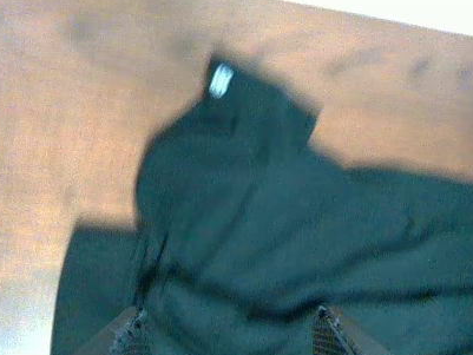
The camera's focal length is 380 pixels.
> How much reach is still needed along the approach axis to get level with the dark fabric at 281,234?
About 11.9 in, forward only.
> Lateral offset, tool tip to the dark fabric at 281,234?
It's 2.1 in right.
